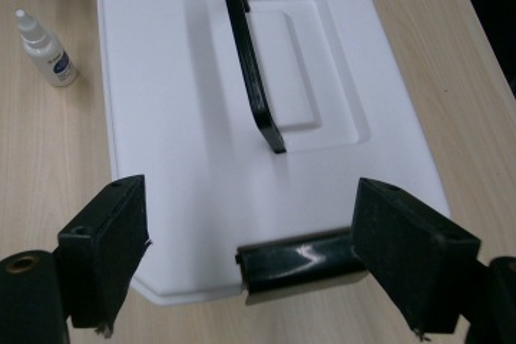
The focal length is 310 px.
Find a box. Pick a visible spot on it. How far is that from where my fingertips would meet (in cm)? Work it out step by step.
Where the fingertips would meet: pixel (243, 190), depth ≈ 11.2 cm
Box: pixel (202, 144), depth ≈ 16.4 cm
Ahead = object depth − fingertip depth = 16.4 − 11.2 = 5.2 cm
Right of the fingertips ≈ -1.7 cm
Down from the fingertips ≈ -2.1 cm
Straight-line distance = √(ahead² + right² + down²) = √(5.2² + (-1.7)² + (-2.1)²) = 5.9 cm
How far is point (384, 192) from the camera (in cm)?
8.4
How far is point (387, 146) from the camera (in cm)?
17.5
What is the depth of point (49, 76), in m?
0.304
